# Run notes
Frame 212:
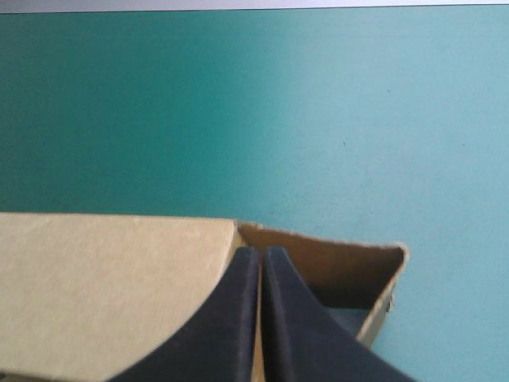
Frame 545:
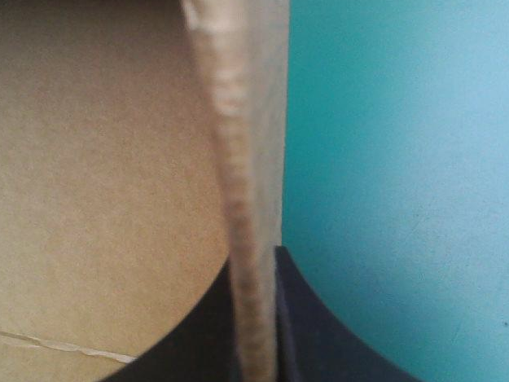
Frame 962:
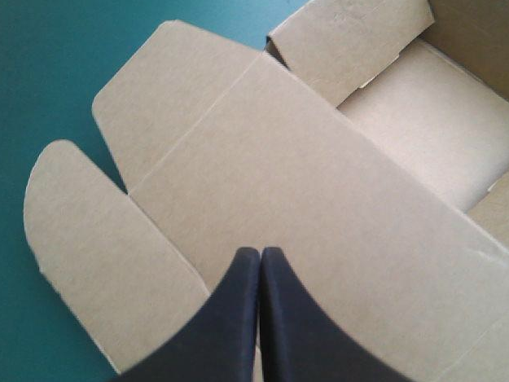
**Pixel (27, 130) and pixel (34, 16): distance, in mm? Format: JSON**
{"result_mm": 155}

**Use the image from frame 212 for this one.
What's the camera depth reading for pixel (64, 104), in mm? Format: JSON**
{"result_mm": 564}

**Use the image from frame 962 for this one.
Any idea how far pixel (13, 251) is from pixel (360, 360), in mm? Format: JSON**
{"result_mm": 422}

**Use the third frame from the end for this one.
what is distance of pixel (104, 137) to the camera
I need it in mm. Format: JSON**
{"result_mm": 528}

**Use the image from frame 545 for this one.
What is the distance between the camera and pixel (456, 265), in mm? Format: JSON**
{"result_mm": 385}

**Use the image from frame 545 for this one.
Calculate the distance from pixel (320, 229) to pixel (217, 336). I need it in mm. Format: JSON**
{"result_mm": 388}

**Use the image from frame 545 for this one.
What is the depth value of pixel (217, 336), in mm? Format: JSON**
{"result_mm": 75}

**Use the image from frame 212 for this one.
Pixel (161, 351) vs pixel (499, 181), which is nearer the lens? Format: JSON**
{"result": "pixel (161, 351)"}

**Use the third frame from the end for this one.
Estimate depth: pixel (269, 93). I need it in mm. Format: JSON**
{"result_mm": 509}

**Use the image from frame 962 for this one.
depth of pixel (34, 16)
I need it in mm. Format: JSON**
{"result_mm": 488}

